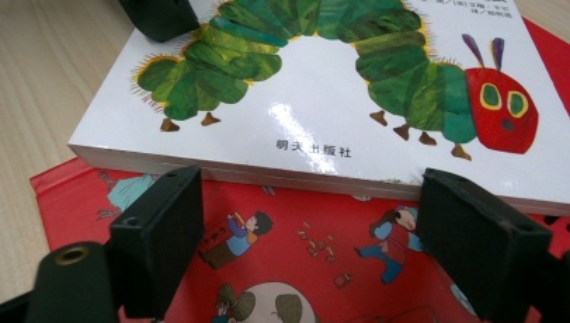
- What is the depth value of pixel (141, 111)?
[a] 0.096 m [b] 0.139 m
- [a]
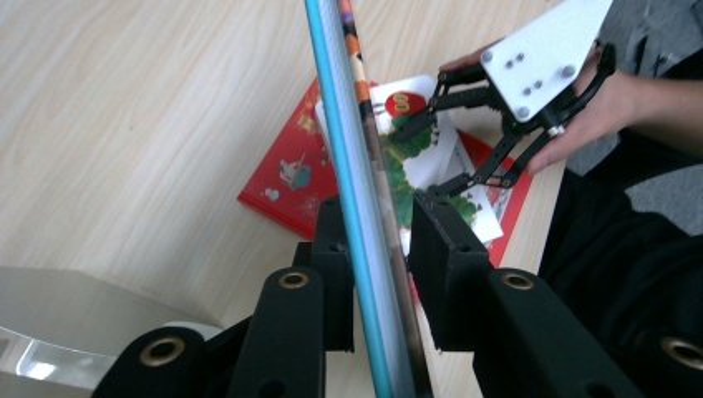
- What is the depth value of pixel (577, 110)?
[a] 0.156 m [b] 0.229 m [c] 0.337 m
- [b]
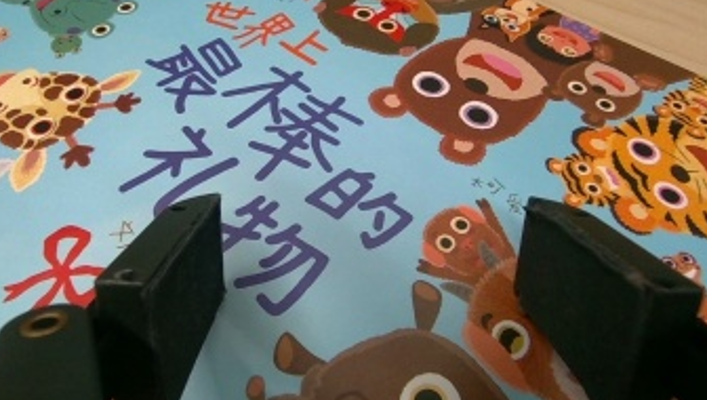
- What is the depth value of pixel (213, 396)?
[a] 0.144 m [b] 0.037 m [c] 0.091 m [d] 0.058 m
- [c]
